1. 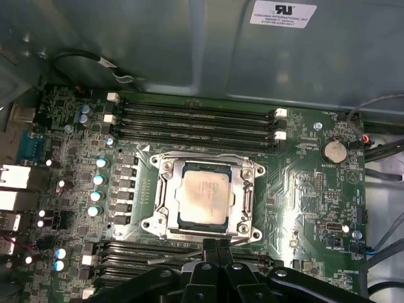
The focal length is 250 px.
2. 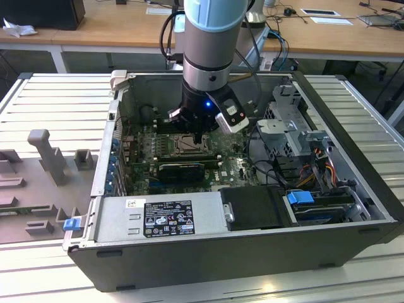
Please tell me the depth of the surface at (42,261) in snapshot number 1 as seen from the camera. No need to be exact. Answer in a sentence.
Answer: Along the camera's viewing axis, the surface at (42,261) in snapshot number 1 is 21 centimetres out.
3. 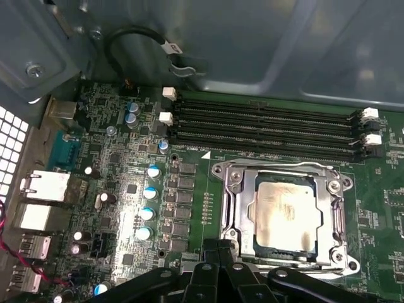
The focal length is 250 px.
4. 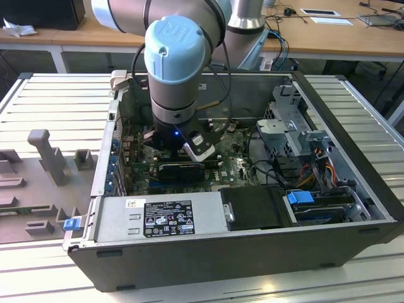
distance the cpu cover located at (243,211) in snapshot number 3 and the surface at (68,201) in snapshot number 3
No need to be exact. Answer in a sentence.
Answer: The cpu cover located at (243,211) in snapshot number 3 and the surface at (68,201) in snapshot number 3 sit about 11 centimetres from each other.
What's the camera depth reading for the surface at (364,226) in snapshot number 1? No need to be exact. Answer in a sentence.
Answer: The estimated depth of the surface at (364,226) in snapshot number 1 from the camera is 22 centimetres.
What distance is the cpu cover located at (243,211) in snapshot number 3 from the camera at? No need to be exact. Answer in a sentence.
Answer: The cpu cover located at (243,211) in snapshot number 3 is at a depth of 17 centimetres.
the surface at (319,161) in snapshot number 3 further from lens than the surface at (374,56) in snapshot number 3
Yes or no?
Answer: Yes.
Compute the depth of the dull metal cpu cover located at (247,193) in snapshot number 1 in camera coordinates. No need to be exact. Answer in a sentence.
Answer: From the lens, the dull metal cpu cover located at (247,193) in snapshot number 1 is about 21 centimetres away.
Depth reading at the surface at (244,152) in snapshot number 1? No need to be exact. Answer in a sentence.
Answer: The camera is separated from the surface at (244,152) in snapshot number 1 by 23 centimetres.
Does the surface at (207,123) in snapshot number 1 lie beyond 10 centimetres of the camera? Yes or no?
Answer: Yes.
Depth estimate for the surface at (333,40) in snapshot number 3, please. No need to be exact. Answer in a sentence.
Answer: The surface at (333,40) in snapshot number 3 lies at roughly 14 centimetres from the camera.
